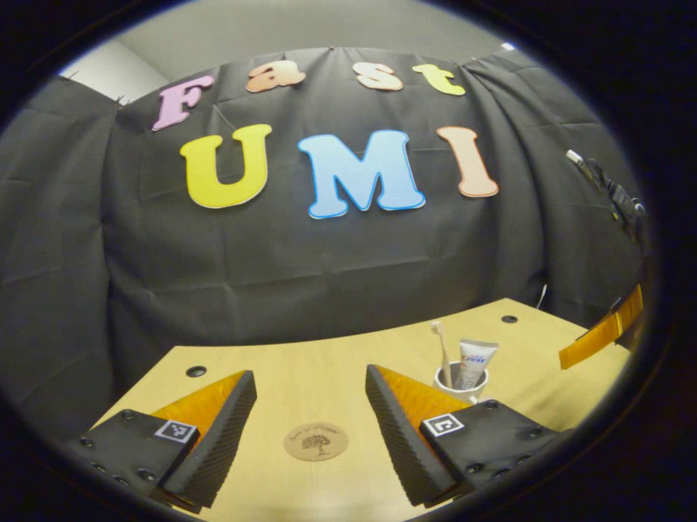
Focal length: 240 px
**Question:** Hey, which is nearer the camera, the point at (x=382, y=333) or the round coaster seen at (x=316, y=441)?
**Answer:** the round coaster seen at (x=316, y=441)

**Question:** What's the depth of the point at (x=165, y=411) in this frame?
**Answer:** 62 mm

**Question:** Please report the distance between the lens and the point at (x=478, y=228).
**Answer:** 843 mm

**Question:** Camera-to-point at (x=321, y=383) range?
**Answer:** 468 mm

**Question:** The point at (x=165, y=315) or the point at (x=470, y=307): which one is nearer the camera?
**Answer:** the point at (x=165, y=315)

